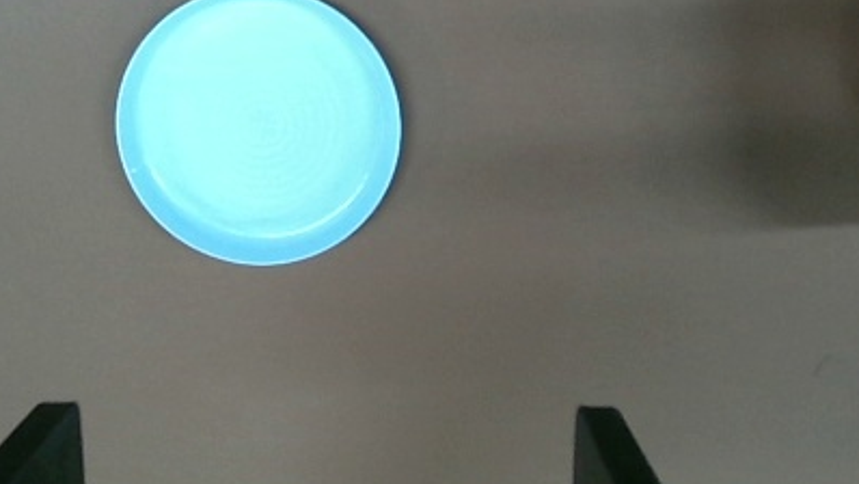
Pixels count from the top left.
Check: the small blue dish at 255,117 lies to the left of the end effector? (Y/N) Y
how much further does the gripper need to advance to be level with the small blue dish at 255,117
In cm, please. 40.1
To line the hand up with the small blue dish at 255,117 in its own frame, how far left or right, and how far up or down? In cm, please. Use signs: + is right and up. [-7.4, 4.0]
